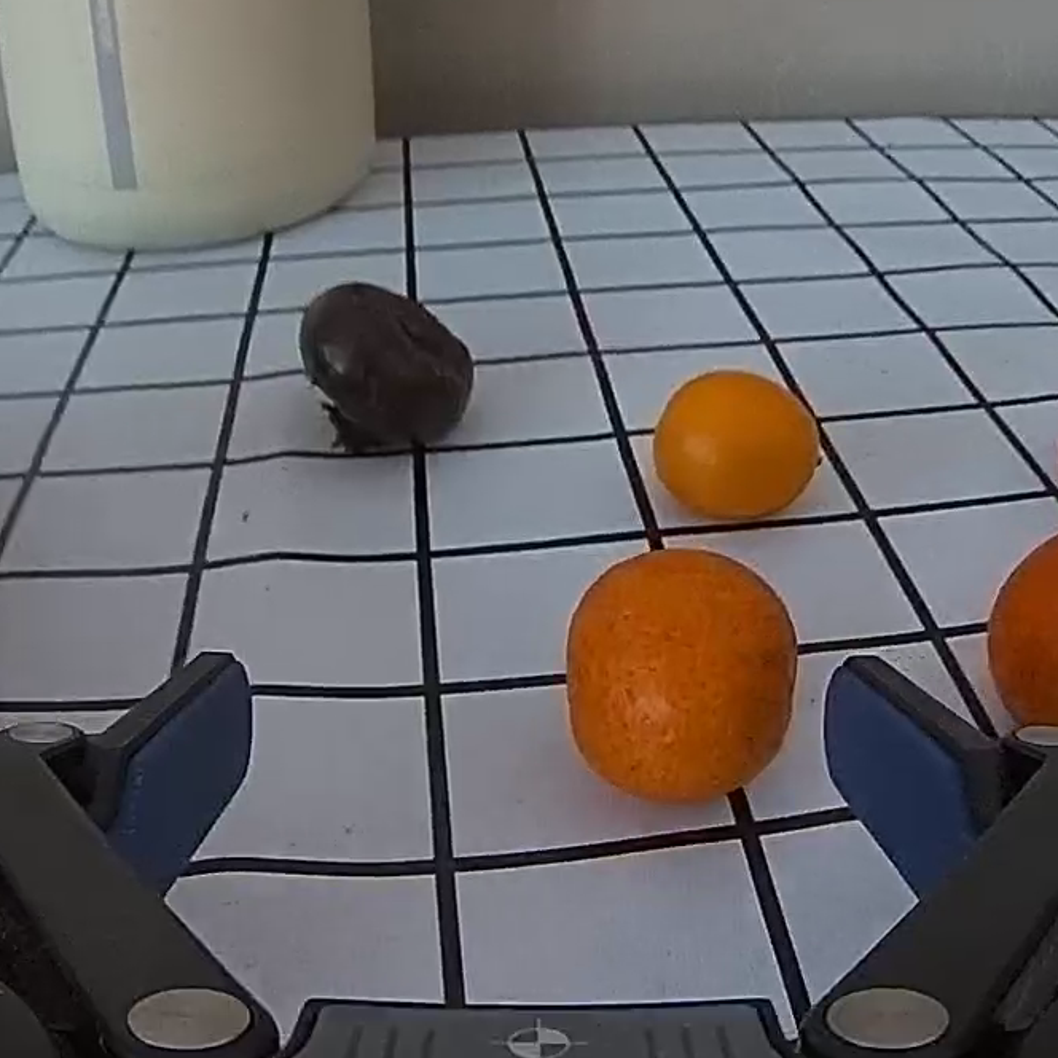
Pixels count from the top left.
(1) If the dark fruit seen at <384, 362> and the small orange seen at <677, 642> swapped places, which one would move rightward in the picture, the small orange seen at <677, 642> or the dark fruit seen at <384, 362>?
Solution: the dark fruit
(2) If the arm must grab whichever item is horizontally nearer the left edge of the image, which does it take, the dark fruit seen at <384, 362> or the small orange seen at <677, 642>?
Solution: the dark fruit
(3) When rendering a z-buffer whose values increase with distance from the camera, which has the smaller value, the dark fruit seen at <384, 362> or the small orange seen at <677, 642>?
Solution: the small orange
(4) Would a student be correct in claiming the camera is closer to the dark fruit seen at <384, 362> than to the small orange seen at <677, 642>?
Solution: no
